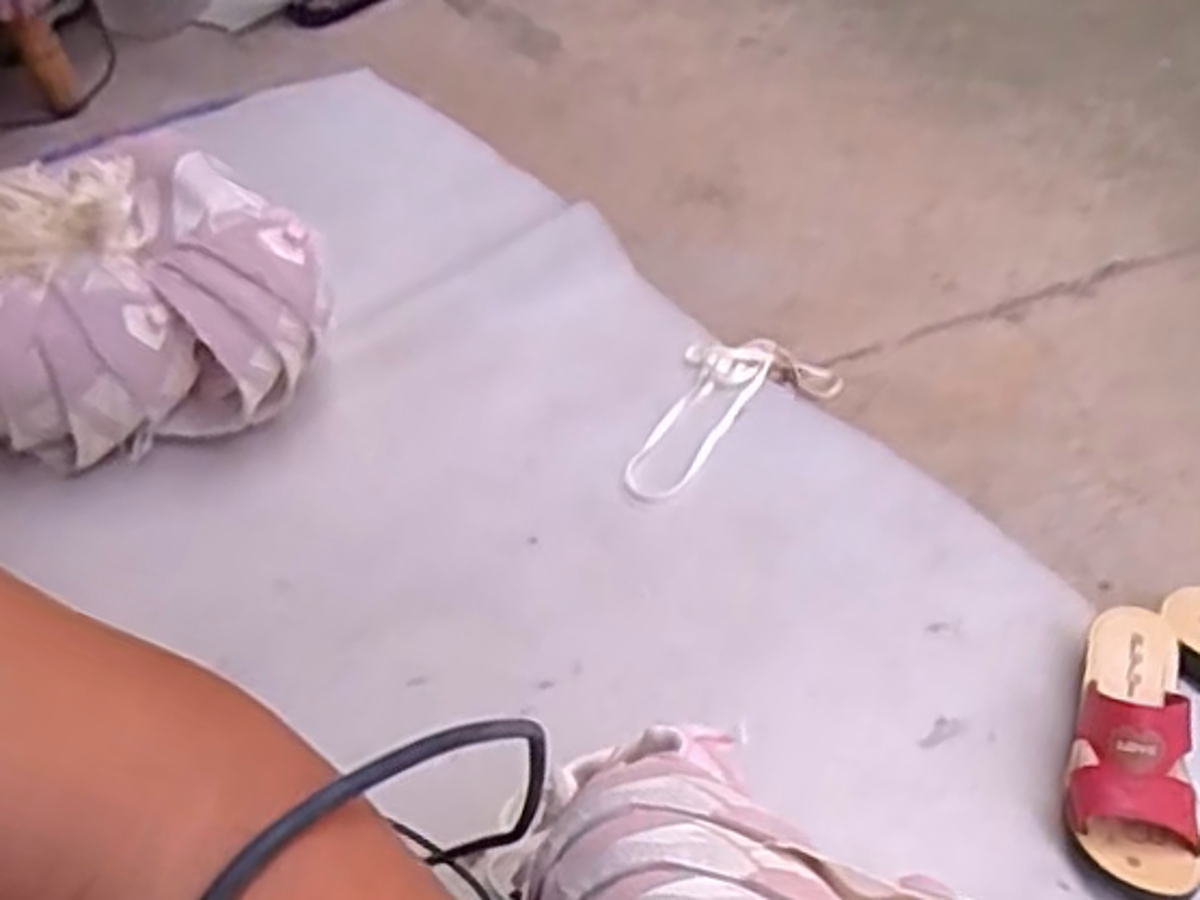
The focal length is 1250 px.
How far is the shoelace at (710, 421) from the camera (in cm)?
118.0
